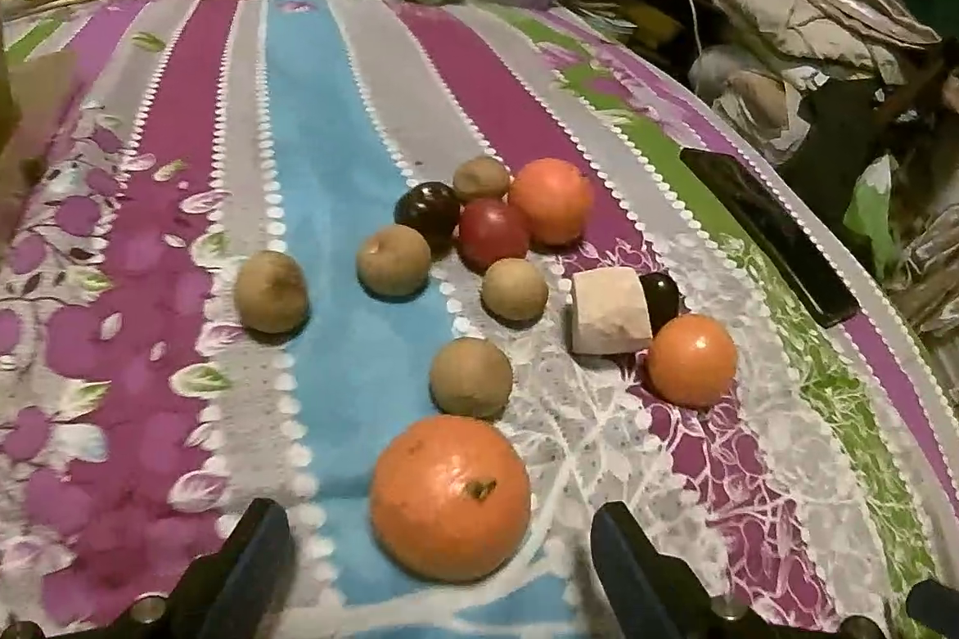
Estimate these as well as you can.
1. Which direction, left or right in the image, do you nudge the black phone to move it nearer the big orange at pixel (452, 497)?
left
2. After the wrist spins the camera 180 degrees about its viewing axis, where does the black phone appear, right or left?
left
